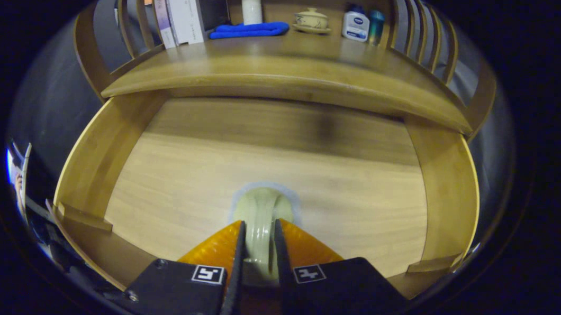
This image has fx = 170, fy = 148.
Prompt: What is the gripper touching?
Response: A pale green, shiny object

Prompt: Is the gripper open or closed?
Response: Closed

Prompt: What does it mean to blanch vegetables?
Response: Boil briefly, then chill in ice water

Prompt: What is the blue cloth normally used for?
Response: It is normally used for wiping or drying things.

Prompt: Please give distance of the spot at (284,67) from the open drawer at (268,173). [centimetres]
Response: 13.8 centimetres.

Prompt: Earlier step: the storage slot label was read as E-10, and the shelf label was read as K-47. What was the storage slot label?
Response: The storage slot label was E-10.

